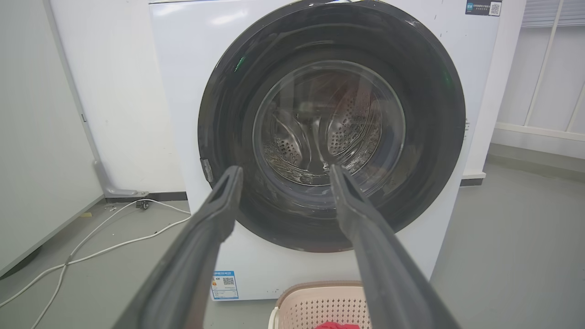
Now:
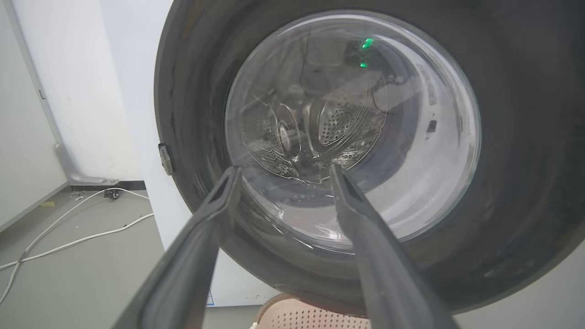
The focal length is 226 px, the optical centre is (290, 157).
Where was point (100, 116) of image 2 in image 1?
[133, 135]
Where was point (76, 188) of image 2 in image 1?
[109, 200]
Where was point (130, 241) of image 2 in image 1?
[161, 245]
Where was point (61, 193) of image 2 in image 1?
[98, 205]
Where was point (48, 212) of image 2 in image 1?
[87, 222]
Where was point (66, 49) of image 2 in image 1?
[105, 79]
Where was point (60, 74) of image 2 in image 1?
[99, 100]
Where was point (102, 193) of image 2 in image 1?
[134, 203]
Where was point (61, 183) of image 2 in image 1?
[98, 195]
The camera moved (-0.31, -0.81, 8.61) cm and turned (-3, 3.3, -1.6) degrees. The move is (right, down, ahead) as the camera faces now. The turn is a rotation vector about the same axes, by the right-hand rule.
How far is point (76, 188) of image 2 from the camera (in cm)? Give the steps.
Match in image 1: (109, 200)
Lens distortion: too large to triangulate
Estimated depth ≈ 104.4 cm
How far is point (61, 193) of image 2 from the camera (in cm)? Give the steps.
Match in image 1: (98, 205)
Lens distortion: too large to triangulate
Estimated depth ≈ 102.3 cm
